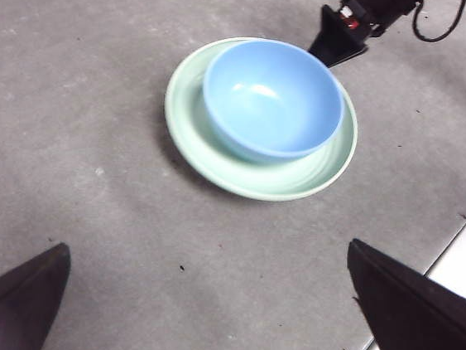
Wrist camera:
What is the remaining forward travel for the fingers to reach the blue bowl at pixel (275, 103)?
About 33.5 cm
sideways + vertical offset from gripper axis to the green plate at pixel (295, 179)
Right: 8.9 cm and down: 8.5 cm
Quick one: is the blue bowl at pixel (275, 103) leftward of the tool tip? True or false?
False
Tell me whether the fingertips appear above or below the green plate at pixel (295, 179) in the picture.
Below
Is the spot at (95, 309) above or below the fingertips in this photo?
Below
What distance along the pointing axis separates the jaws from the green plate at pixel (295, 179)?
About 25.9 cm
